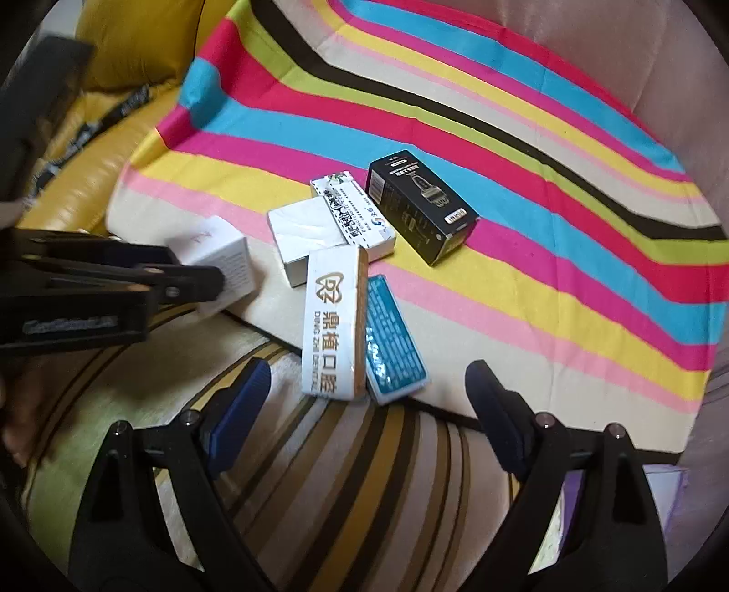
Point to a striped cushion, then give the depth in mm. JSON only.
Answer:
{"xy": [365, 478], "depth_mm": 106}

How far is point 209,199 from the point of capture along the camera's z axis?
21.1 centimetres

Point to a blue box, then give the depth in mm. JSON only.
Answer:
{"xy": [394, 339], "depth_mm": 147}

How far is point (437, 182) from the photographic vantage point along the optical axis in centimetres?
19.1

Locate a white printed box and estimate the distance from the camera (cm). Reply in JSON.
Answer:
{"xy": [353, 212], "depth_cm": 18.7}

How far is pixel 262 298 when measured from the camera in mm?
179

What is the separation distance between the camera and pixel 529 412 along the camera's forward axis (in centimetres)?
7.4

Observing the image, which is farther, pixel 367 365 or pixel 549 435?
pixel 367 365

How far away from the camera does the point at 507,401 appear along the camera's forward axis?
80 mm

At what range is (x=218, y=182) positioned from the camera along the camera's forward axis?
0.221 meters

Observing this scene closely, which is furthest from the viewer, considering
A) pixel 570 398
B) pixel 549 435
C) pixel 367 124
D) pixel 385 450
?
pixel 367 124

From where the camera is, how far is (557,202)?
0.272 meters

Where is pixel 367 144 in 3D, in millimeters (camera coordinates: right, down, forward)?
(-1, -144, 264)

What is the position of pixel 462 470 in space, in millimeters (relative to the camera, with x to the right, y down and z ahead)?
(51, 101, 122)

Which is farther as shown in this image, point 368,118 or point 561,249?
point 368,118

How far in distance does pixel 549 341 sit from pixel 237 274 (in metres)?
0.230

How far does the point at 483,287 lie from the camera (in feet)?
0.664

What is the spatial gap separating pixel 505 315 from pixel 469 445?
99 mm

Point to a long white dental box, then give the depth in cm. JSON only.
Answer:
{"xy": [333, 319], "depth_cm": 13.1}

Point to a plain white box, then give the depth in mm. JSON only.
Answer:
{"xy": [303, 235], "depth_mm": 163}

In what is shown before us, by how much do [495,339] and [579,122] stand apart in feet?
1.610

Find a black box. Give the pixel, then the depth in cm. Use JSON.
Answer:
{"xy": [422, 212], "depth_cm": 17.7}

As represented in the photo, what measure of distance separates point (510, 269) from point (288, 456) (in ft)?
0.685
